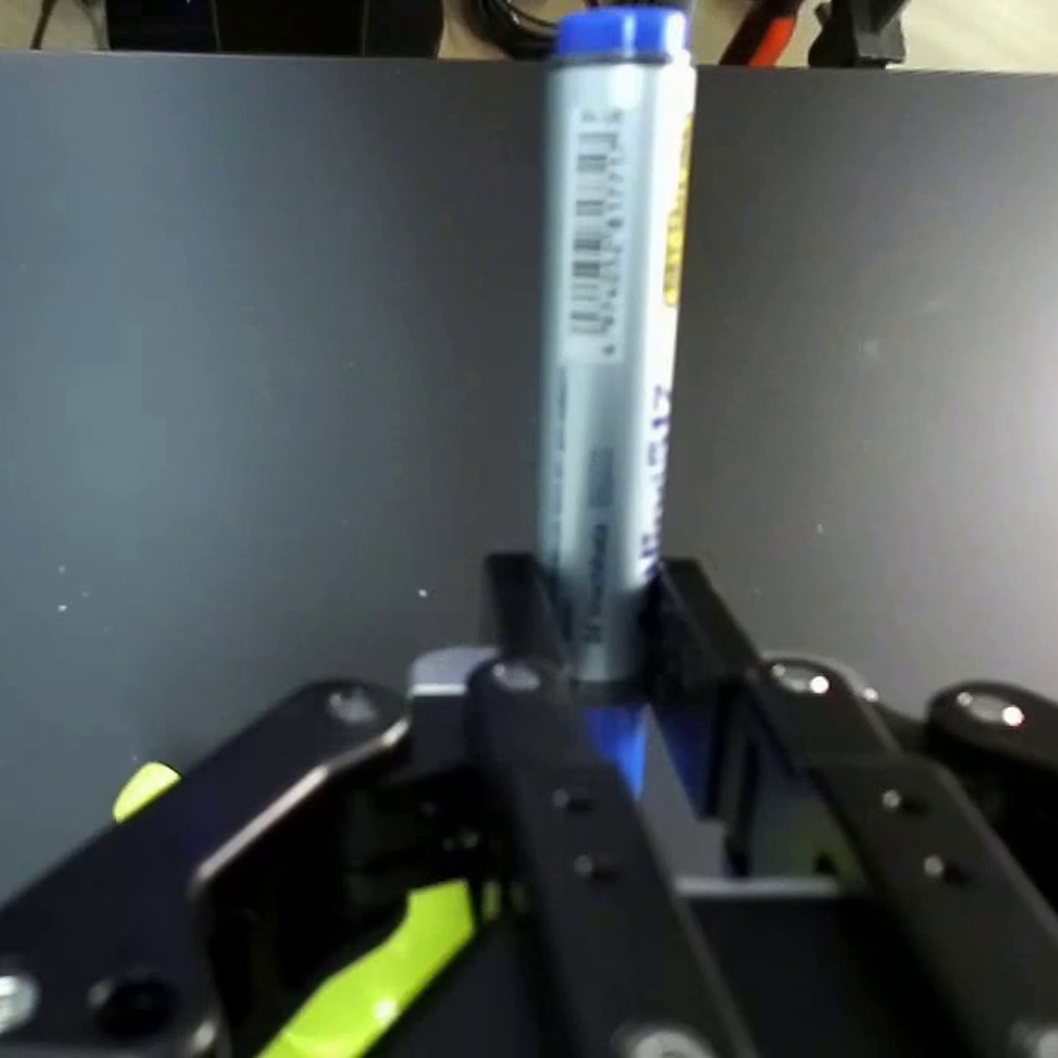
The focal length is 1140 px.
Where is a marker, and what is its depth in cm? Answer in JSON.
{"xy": [619, 78], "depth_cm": 13.7}
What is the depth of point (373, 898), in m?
0.121
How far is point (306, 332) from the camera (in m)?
0.407
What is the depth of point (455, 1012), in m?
0.084
